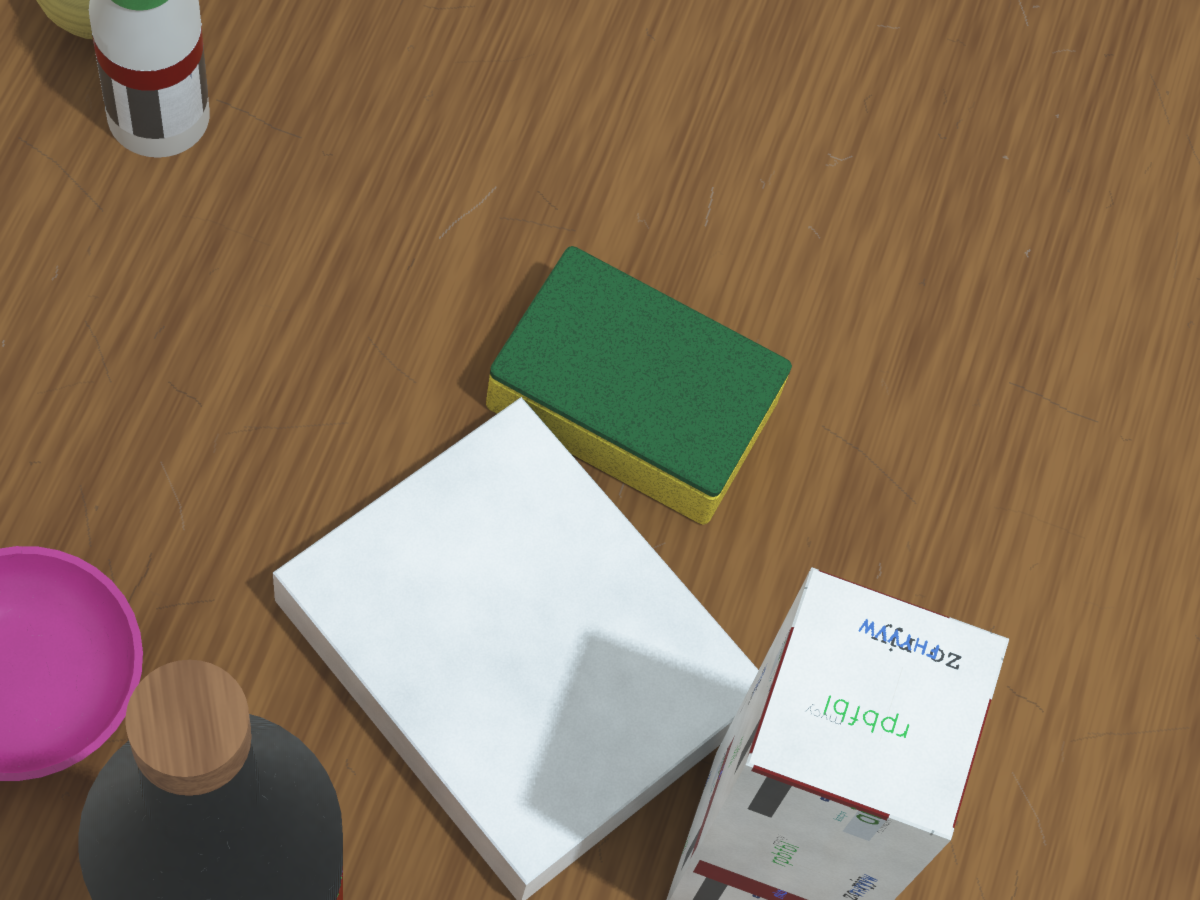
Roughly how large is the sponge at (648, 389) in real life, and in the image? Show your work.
Physical size ~ 10.4 cm
Edge pixels: (520, 320), (752, 446)
Size in the image = sqrt((752 - 520)**2 + (446 - 320)**2) = 264 px
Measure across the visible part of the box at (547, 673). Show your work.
Physical size ~ 15.3 cm
Edge pixels: (396, 486), (649, 799)
Size in the image = sqrt((649 - 396)**2 + (799 - 486)**2) = 402 px
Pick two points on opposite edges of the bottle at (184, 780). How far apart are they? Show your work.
Physical size ~ 6.7 cm
Edge pixels: (95, 780), (330, 780)
Size in the image = 330 - 95 = 235 px
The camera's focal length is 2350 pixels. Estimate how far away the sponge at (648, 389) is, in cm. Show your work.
Depth = focal length * physical size / size in the image = 2350 * 10.4 / 264 = 92.6 cm
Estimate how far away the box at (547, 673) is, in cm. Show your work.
Depth = focal length * physical size / size in the image = 2350 * 15.3 / 402 = 89.4 cm
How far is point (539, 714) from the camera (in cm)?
86.6
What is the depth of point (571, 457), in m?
0.909
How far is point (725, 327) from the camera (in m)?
0.935
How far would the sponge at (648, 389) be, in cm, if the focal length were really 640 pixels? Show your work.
Depth = focal length * physical size / size in the image = 640 * 10.4 / 264 = 25.2 cm
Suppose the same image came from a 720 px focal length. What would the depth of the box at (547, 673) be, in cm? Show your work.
Depth = focal length * physical size / size in the image = 720 * 15.3 / 402 = 27.4 cm
